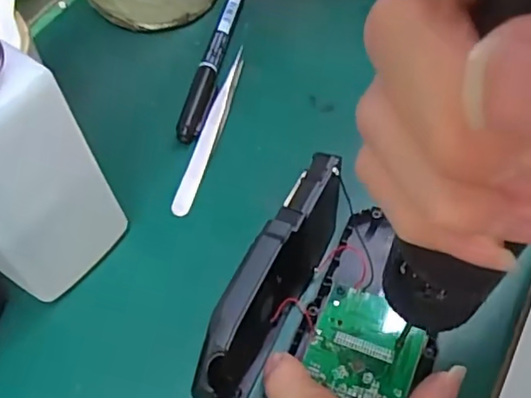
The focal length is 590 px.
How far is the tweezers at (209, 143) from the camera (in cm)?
30.7
